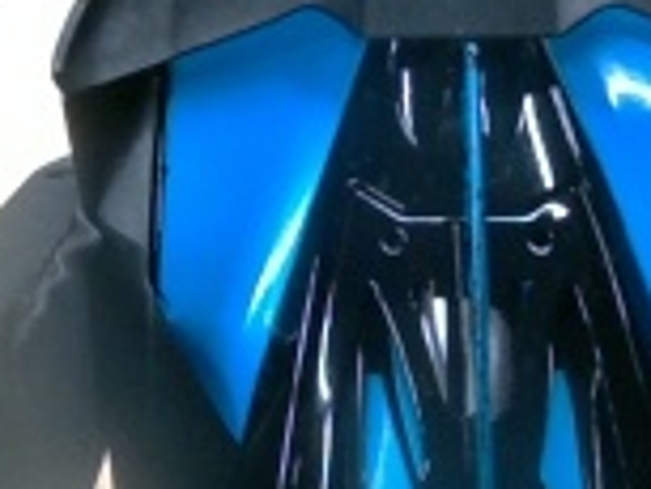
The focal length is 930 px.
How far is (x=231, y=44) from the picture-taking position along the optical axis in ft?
0.231

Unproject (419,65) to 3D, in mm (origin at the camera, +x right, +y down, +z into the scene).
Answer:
(7, -14, 70)

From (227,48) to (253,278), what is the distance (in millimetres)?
18

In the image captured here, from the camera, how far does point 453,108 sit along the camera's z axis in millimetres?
71

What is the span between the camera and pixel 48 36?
19.26 inches

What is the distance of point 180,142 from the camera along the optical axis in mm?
72

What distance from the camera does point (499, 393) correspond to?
79 millimetres

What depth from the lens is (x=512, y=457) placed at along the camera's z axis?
80 millimetres

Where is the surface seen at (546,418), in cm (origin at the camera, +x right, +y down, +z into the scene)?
(1.9, 1.4, 7.9)

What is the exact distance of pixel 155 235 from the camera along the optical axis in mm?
72

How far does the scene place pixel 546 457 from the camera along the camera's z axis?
0.261 ft

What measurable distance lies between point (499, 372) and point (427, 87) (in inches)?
0.98

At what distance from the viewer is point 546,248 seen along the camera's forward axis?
76 millimetres

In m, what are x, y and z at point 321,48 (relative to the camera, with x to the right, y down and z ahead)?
(0.000, -0.015, 0.069)

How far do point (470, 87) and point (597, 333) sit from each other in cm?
2.4
